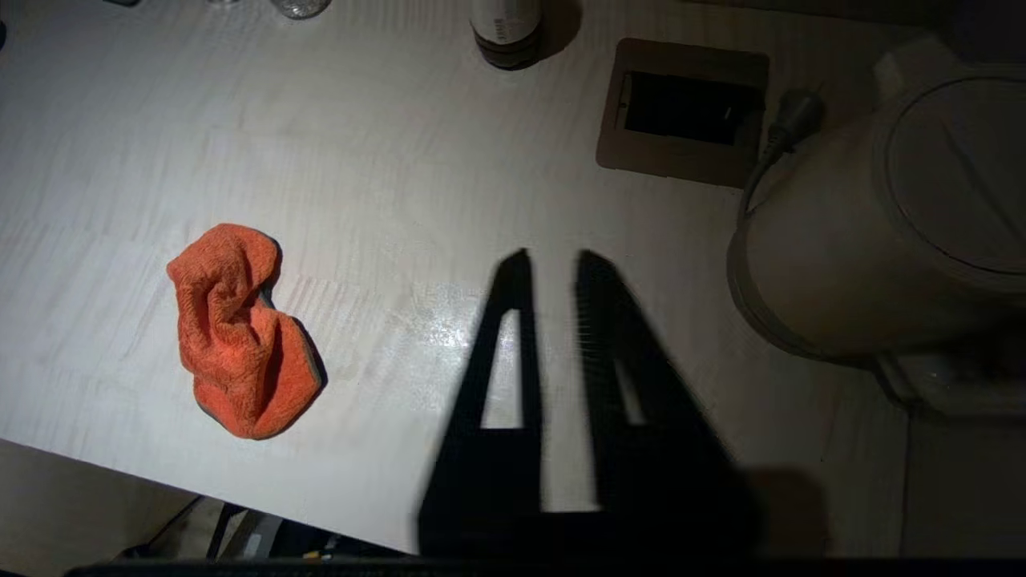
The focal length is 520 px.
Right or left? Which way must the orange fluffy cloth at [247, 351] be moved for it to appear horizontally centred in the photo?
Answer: Right
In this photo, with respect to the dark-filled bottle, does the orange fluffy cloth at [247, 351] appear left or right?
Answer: Left
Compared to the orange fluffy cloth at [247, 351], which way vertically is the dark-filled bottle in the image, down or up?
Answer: Up
